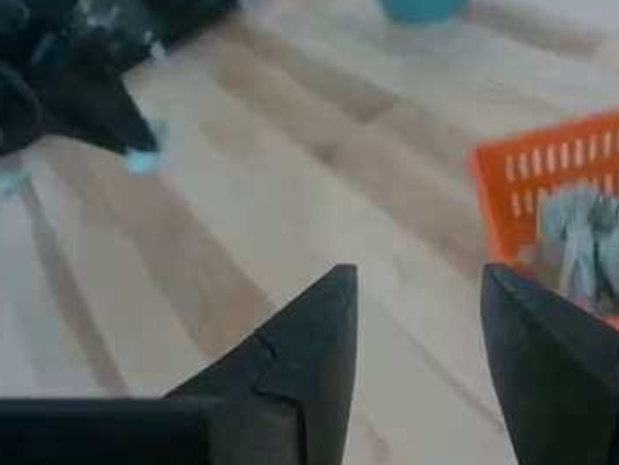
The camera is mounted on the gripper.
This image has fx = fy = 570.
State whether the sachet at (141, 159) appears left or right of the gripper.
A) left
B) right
A
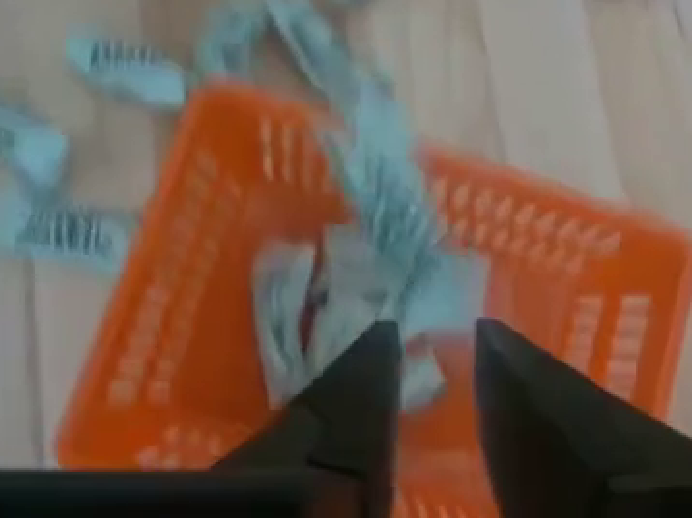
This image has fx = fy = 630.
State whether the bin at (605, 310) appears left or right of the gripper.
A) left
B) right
B
